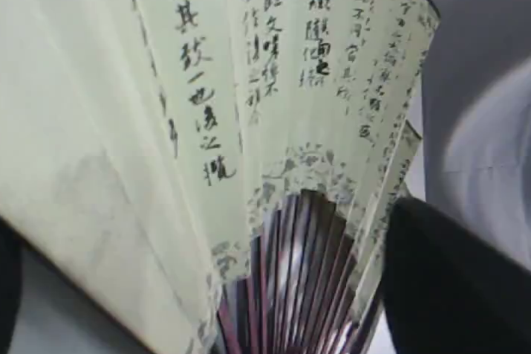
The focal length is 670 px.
Is the fan at pixel 132,28 less than 4 centimeters from the gripper's fingertips? True or false?
False
